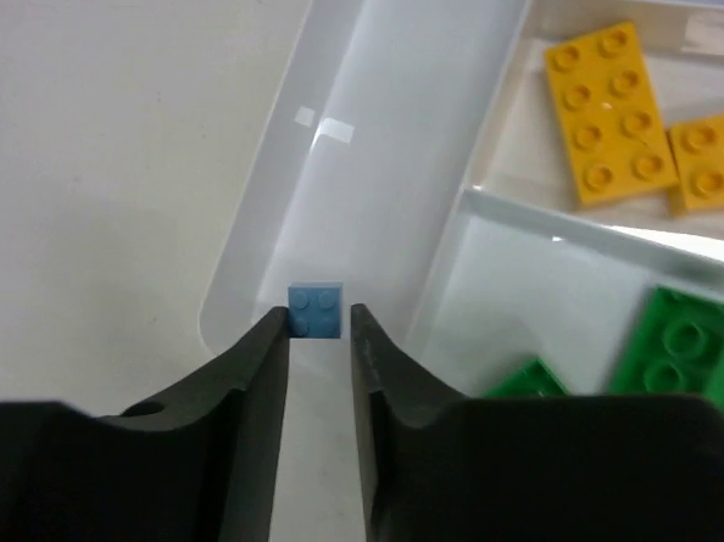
Where does the green brick seen at (x=677, y=344) sit laterally compared with the fingertips?
My estimate is 12.4 cm right.
How far off is the green brick seen at (x=677, y=344) from whoever took this picture?
16.6 cm or so.
